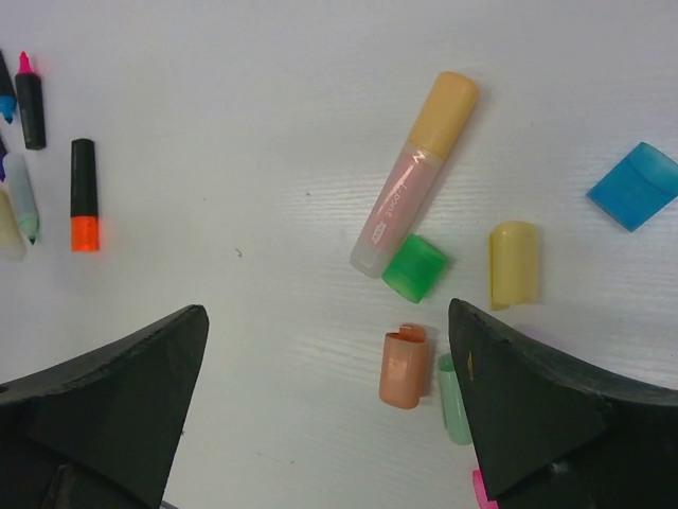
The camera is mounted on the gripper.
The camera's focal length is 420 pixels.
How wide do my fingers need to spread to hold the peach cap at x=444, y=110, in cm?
2.4
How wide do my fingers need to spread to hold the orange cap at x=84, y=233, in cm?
2.5
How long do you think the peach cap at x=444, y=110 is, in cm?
4.0
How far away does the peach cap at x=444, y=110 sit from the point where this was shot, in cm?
21.0
